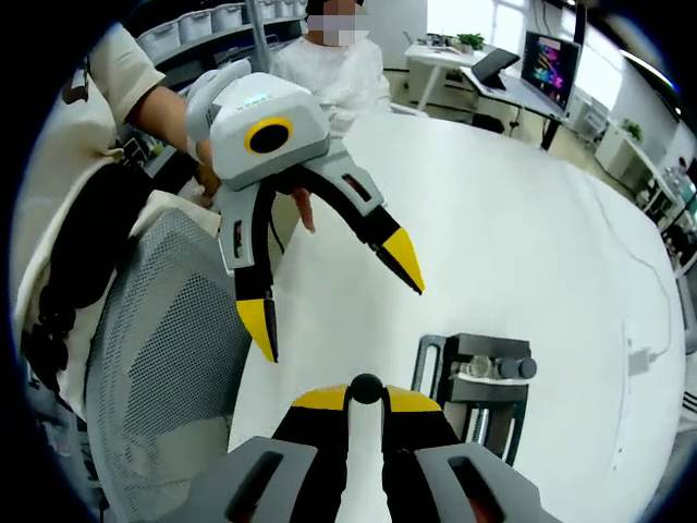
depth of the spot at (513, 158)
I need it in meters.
0.37 meters
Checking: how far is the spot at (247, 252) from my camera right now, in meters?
0.13 meters
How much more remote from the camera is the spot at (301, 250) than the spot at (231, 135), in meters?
0.20 meters
